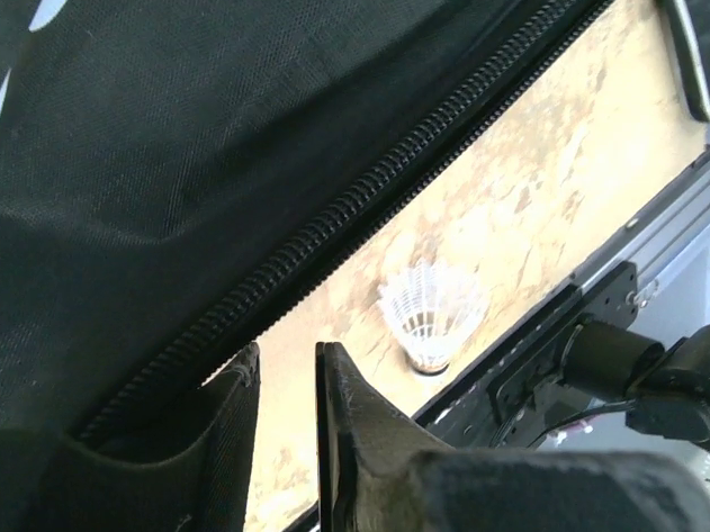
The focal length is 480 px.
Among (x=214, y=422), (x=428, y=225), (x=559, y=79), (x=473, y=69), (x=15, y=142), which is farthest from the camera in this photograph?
(x=559, y=79)

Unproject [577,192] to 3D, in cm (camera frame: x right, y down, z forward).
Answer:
(17.7, -5.8, 39.6)

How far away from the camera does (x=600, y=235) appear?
1.429 feet

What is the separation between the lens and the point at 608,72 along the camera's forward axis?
377 millimetres

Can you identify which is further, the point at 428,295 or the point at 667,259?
the point at 667,259

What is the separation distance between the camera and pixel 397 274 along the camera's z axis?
11.86 inches

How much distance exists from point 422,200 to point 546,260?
153 millimetres

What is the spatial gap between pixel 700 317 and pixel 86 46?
69.4 cm

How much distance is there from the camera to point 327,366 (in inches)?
4.92

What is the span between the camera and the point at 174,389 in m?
0.094

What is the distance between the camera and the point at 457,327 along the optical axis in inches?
12.99

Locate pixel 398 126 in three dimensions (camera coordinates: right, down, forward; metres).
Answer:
(0.010, -0.032, 0.112)

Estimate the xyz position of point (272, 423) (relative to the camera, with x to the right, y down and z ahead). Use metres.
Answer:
(-0.047, 0.090, 0.273)

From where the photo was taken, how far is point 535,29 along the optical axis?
0.114 meters

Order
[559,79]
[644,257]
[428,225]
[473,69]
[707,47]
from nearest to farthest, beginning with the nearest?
1. [473,69]
2. [428,225]
3. [559,79]
4. [707,47]
5. [644,257]

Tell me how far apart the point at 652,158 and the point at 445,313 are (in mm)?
275

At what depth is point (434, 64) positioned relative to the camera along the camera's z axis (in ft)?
0.383

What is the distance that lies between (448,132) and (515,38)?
0.089 ft

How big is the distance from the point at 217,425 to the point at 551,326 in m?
0.386

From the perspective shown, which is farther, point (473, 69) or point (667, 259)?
point (667, 259)

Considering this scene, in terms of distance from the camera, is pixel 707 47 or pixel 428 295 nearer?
pixel 428 295

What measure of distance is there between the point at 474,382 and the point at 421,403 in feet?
0.164

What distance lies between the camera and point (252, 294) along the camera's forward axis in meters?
0.100
